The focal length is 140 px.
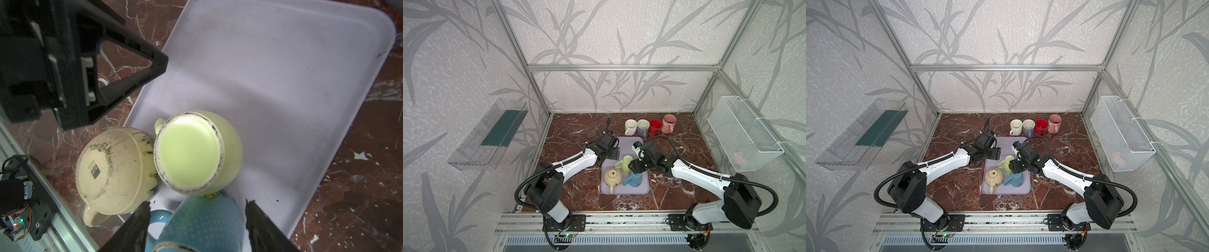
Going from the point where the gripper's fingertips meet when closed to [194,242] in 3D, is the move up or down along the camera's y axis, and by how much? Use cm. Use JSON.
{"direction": "down", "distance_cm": 2.5}

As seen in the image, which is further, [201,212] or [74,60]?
[201,212]

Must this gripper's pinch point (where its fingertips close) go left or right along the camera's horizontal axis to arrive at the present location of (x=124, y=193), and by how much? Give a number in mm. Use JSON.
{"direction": "left", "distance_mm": 73}

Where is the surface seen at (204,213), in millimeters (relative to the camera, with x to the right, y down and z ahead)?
(8, 73, 128)

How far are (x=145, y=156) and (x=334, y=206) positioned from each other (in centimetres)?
21.6

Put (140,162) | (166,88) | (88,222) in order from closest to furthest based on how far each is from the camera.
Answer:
1. (140,162)
2. (88,222)
3. (166,88)

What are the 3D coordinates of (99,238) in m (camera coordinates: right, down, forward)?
(-0.166, 0.180, 0.245)

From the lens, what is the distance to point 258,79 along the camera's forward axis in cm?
19.8

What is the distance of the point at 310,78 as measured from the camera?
0.178 m

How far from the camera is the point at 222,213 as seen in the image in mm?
138

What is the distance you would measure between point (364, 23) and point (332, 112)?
106 mm

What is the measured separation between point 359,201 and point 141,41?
253mm

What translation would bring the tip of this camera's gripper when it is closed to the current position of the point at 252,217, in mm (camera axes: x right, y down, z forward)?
(34, -1, -12)

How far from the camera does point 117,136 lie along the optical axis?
162 millimetres

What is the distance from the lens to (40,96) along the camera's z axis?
0.080 metres

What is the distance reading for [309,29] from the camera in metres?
0.187

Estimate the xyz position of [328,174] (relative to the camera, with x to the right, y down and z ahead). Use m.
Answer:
(0.152, 0.051, 0.162)

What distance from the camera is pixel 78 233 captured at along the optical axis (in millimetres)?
259

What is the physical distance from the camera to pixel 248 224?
0.291 feet

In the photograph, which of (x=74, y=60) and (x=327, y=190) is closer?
(x=74, y=60)

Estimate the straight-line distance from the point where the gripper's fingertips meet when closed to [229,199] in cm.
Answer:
9.0

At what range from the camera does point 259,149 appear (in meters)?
0.185

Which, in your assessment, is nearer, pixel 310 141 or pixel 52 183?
pixel 310 141

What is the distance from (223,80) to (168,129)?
136 mm

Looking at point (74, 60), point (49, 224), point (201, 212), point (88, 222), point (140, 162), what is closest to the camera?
point (74, 60)

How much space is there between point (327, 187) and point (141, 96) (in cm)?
28.2

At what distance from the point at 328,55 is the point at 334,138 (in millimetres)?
97
